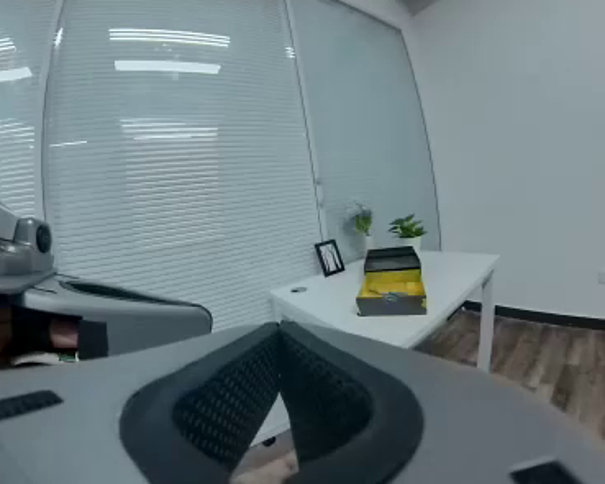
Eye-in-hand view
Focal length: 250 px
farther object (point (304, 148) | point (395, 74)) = Point (395, 74)
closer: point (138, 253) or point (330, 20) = Point (138, 253)
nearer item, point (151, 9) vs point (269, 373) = Point (269, 373)
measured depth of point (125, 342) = 0.106 meters
